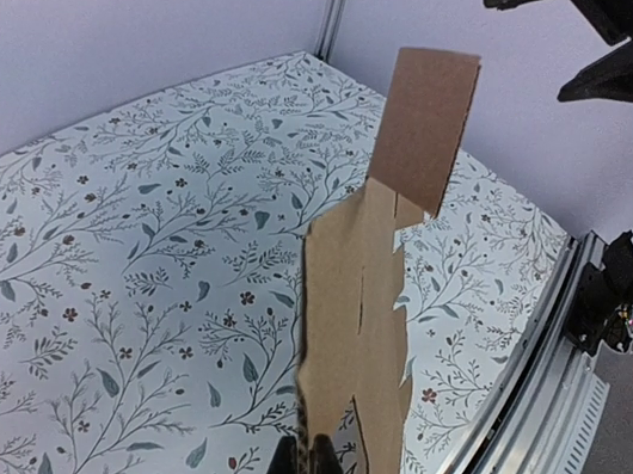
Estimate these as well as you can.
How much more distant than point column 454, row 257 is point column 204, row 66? 6.4 inches.
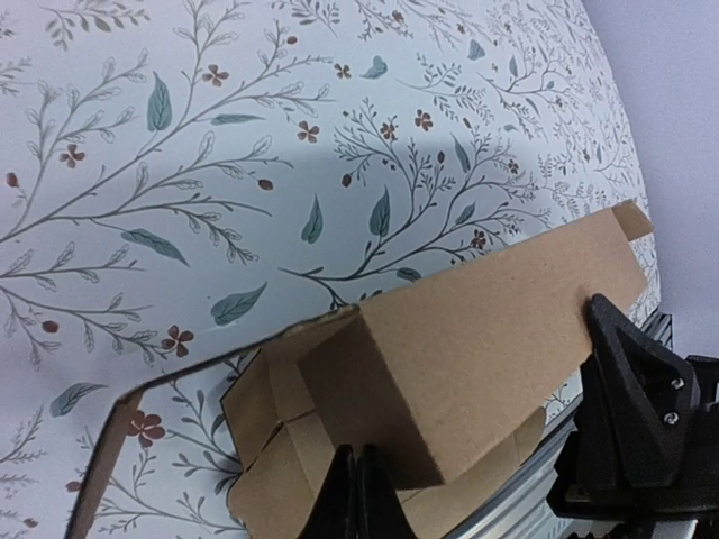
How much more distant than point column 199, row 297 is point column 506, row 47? 6.4 inches.
